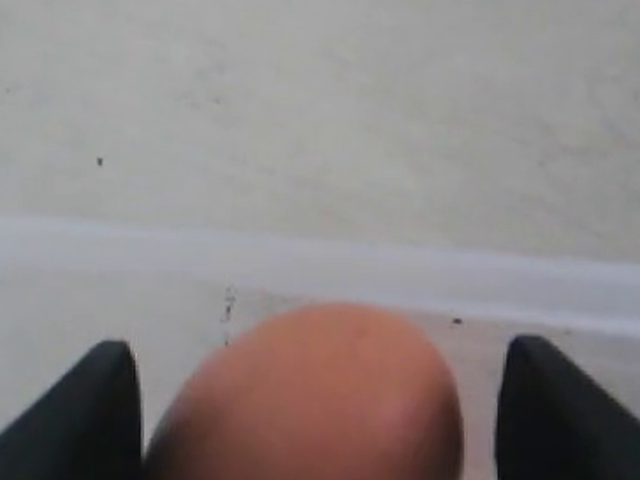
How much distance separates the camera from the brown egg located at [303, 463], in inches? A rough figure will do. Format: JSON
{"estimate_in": 4}

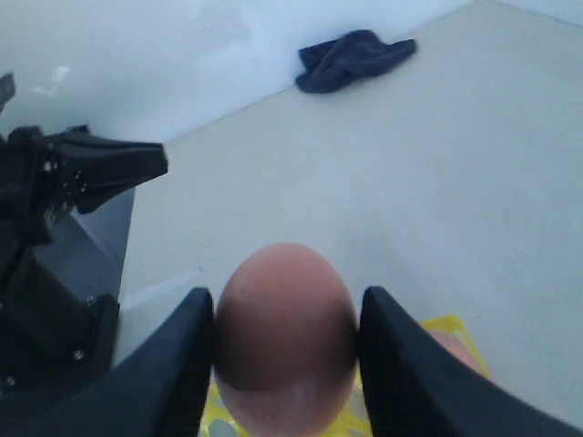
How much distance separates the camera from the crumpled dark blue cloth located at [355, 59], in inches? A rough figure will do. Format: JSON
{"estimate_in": 29}

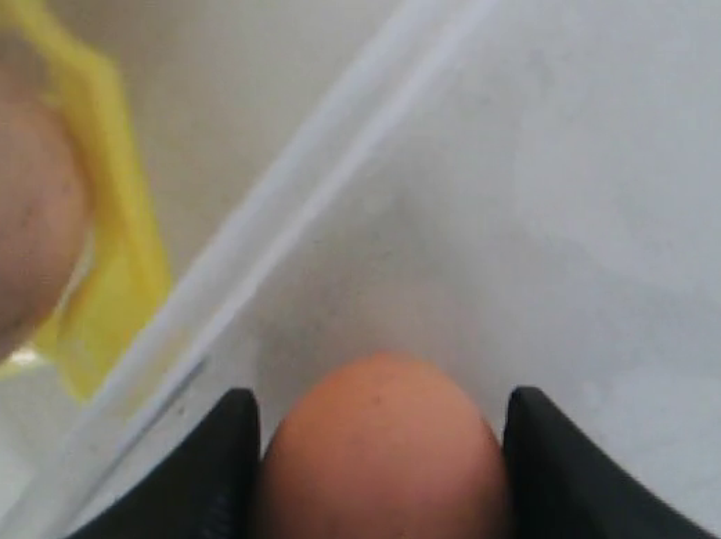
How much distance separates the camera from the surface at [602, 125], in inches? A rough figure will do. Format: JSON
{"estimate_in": 5}

